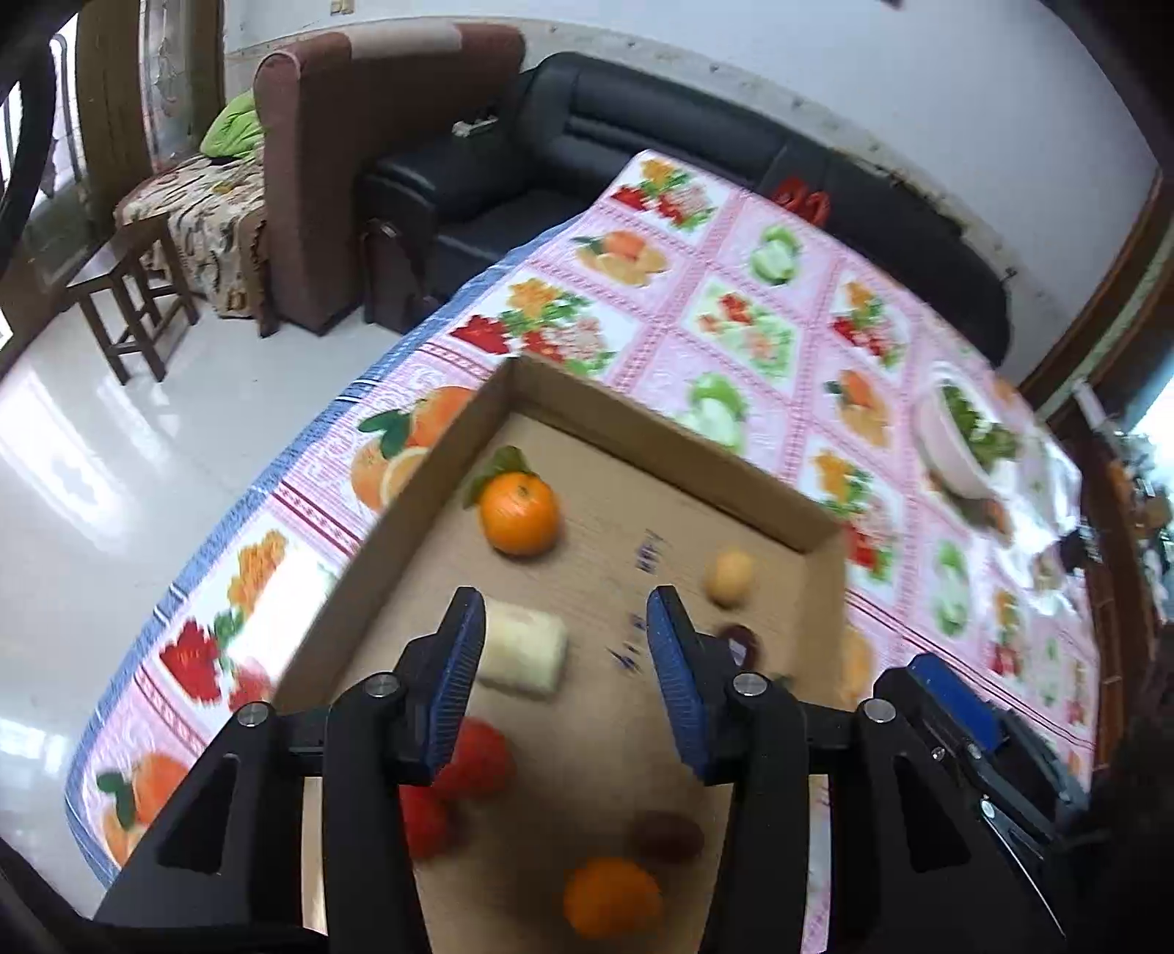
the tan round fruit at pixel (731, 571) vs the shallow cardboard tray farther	the shallow cardboard tray
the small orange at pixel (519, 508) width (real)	33 millimetres
